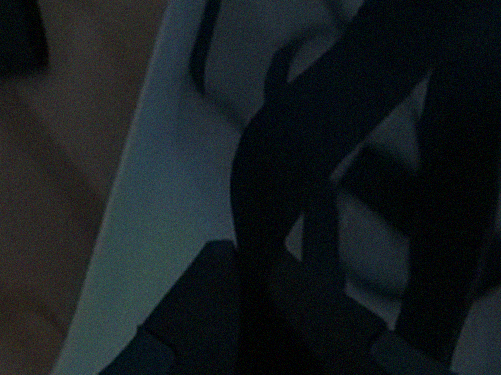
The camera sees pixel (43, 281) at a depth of twenty-six centimetres.
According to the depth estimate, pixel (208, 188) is twenty-five centimetres from the camera.
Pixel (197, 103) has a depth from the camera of twenty-four centimetres.
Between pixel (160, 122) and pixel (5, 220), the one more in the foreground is pixel (160, 122).
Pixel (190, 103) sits twenty-four centimetres from the camera.
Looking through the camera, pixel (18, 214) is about twenty-six centimetres away.
